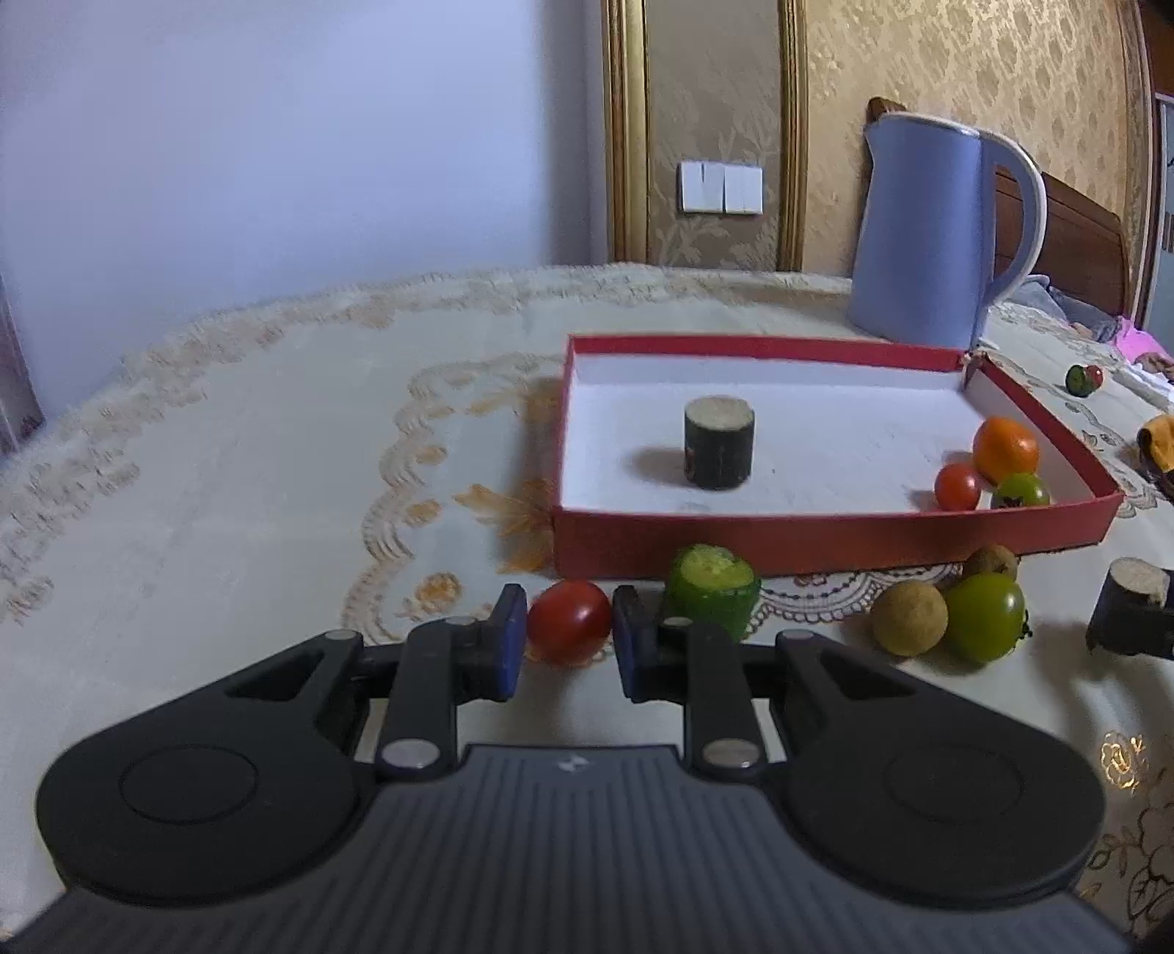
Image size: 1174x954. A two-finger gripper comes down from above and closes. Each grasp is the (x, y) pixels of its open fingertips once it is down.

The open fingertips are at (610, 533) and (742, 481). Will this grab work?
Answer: No

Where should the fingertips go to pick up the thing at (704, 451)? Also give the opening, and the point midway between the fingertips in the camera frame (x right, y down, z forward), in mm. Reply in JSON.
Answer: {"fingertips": [[660, 454], [772, 470]], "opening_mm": 56, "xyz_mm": [70, -1, 260]}

